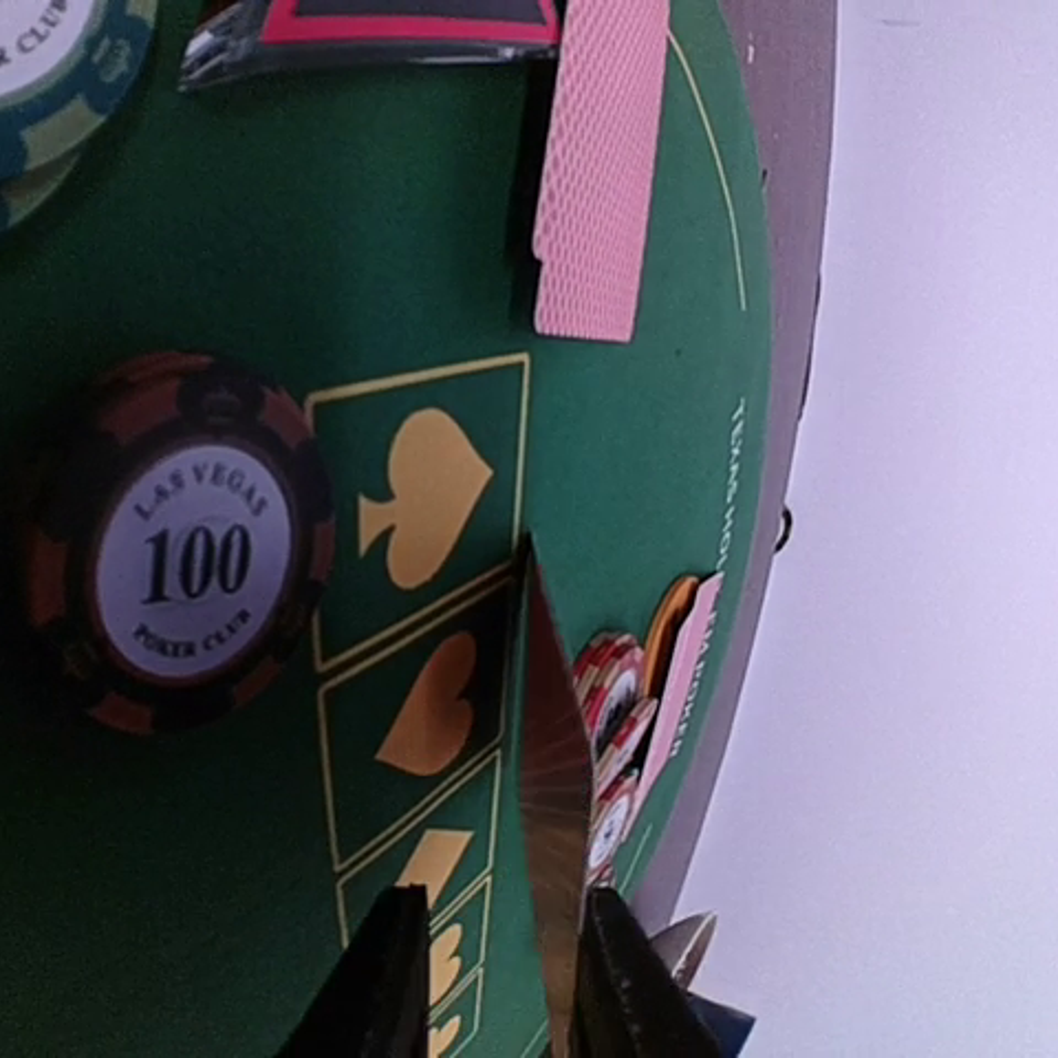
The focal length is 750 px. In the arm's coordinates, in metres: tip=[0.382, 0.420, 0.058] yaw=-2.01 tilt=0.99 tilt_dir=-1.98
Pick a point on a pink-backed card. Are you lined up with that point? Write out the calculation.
Pink-backed card: pixel (600, 155)
Spot straight below the gripper: (294, 812)
Offset right in the image ~ 0.079 m
Offset up in the image ~ 0.101 m
Image right, in the arm's axes = (cos(yaw), sin(yaw)) = (cos(-2.01), sin(-2.01)) = (-0.425, -0.905)
Image up, in the arm's axes = (-sin(yaw), cos(yaw)) = (0.905, -0.425)
Move = offset right * image right + offset up * image up = 0.079 * (-0.425, -0.905) + 0.101 * (0.905, -0.425) = (0.058, -0.114) m
Goal = tip + move = (0.382, 0.420) + (0.058, -0.114) = (0.440, 0.306) m
Length of the move = sqrt(0.058**2 + (-0.114)**2) = 0.128 m
Lined up (within 0.02 m)? 0.128 >= 0.02, so no
